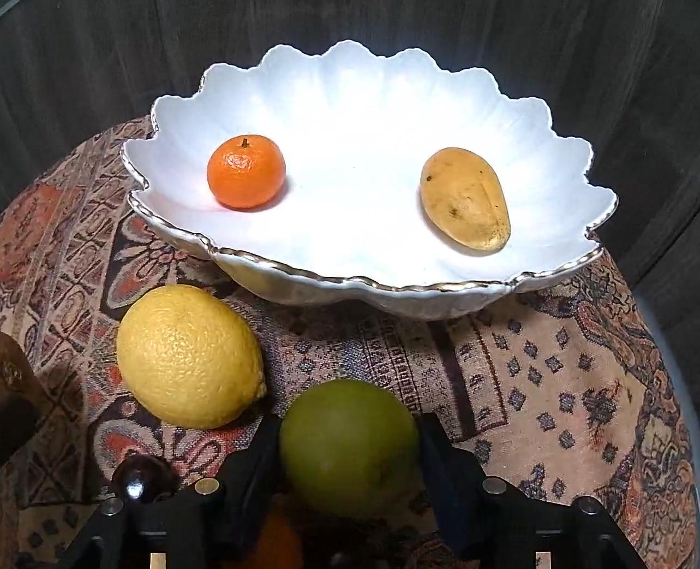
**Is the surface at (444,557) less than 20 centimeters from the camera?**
yes

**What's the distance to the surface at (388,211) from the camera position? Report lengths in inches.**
I'd estimate 8 inches.

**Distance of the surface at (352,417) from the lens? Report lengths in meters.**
It's 0.09 meters away.

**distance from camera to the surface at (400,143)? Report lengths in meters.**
I'd say 0.25 meters.

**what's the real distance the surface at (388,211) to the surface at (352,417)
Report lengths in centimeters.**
It's about 14 centimeters.

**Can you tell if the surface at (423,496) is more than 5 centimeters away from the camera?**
yes

